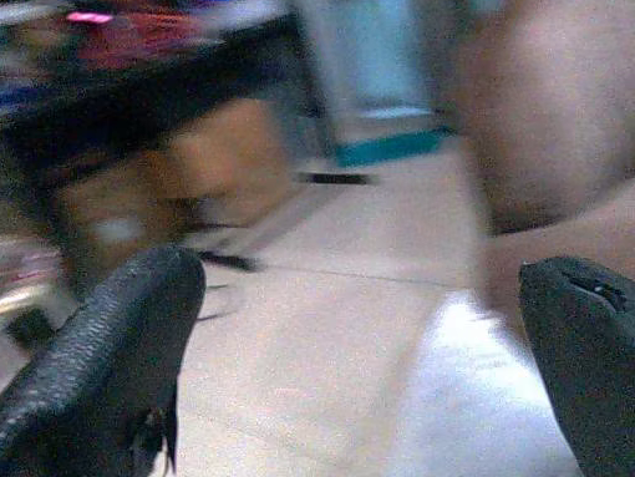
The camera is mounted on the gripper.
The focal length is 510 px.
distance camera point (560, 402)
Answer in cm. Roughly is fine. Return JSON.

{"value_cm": 9}

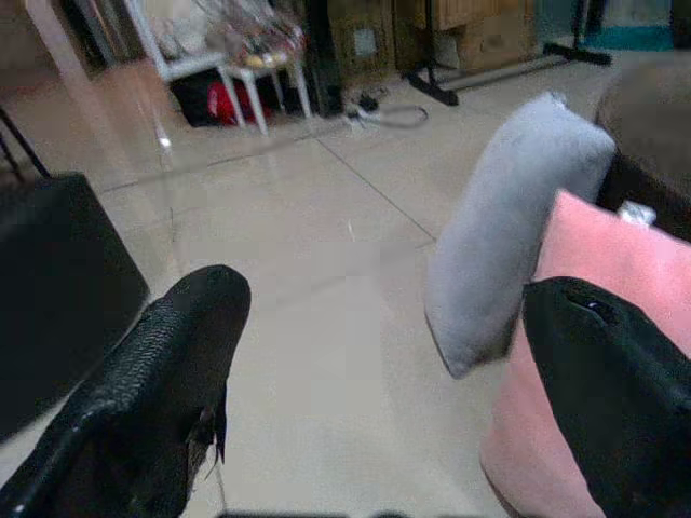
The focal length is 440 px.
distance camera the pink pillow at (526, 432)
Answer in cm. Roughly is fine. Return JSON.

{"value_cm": 50}

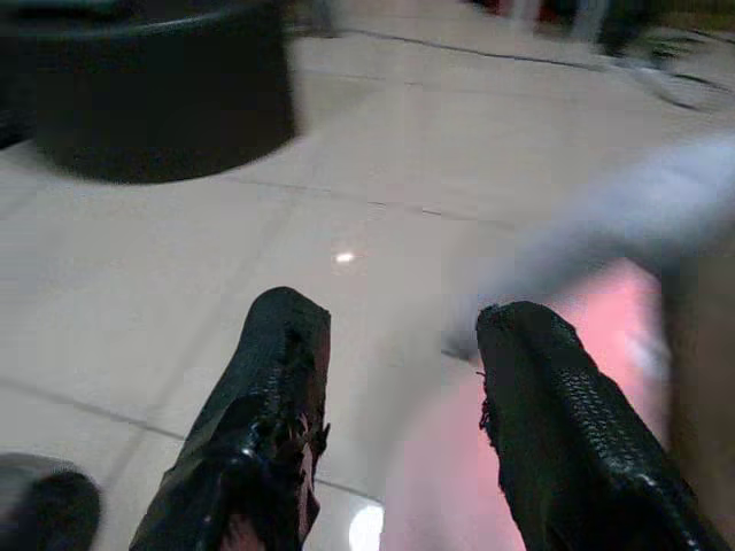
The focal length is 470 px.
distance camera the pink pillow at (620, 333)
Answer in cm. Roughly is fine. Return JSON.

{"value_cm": 30}

